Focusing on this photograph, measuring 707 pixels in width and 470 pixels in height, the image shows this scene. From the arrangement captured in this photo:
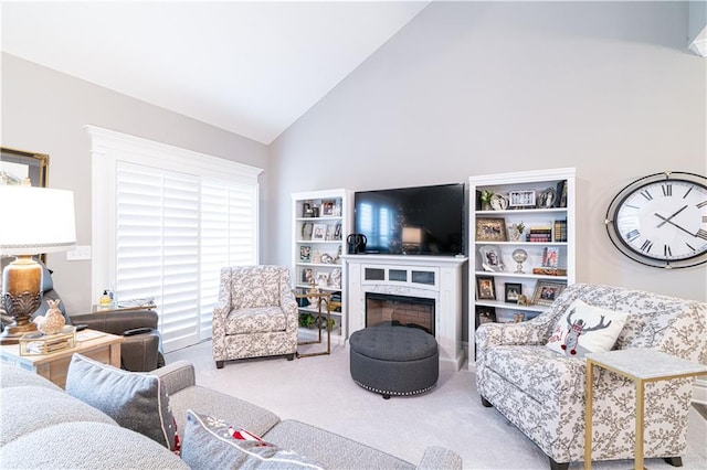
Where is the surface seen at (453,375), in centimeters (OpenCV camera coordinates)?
(93, 132, 300)

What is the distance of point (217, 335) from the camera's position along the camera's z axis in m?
3.09

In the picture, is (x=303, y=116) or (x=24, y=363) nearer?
(x=24, y=363)

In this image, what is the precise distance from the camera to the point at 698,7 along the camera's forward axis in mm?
2479

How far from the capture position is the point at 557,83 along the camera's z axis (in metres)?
3.06

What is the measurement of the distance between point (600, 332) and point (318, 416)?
1.93 meters

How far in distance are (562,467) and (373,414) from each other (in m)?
1.15

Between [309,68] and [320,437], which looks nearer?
[320,437]

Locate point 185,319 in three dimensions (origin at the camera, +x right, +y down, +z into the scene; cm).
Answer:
(-193, 97, 368)

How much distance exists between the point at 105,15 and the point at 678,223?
15.8 feet

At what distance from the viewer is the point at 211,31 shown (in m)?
2.89

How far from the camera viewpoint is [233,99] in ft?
12.4

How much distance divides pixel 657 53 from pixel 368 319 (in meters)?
3.60

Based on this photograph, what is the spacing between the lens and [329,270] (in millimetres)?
4281

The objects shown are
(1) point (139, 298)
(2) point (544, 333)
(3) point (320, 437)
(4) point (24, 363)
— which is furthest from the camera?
(1) point (139, 298)

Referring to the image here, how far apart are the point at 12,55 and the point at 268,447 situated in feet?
11.4

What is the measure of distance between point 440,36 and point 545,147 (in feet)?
5.60

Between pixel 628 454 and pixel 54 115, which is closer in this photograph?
pixel 628 454

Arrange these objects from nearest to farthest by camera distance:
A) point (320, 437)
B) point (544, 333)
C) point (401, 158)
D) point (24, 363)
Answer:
point (320, 437) → point (24, 363) → point (544, 333) → point (401, 158)

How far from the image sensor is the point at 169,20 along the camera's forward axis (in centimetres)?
265

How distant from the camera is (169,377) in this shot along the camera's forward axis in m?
1.63

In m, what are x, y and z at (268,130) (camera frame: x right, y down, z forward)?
(-1.20, -1.48, 4.56)

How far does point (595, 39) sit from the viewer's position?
2.93 m
